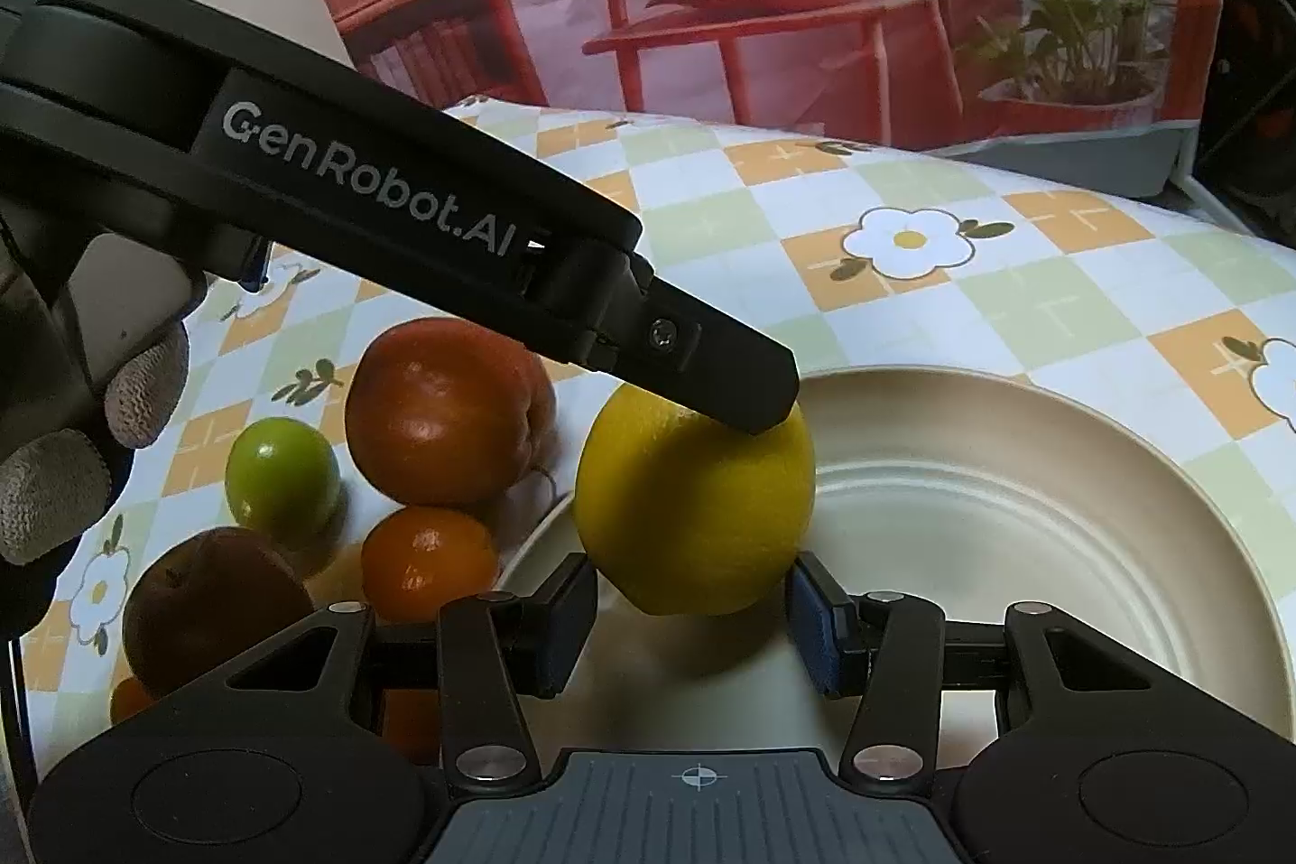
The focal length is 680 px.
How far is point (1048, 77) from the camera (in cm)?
77.9
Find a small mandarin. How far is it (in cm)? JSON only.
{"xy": [430, 556], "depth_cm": 17.6}
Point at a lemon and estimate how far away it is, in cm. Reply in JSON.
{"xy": [694, 499], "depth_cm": 12.5}
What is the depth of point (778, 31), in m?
0.724
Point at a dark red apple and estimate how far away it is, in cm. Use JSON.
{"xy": [211, 616], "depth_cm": 14.5}
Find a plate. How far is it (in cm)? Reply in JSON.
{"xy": [1039, 499], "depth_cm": 16.4}
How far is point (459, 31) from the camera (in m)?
0.667
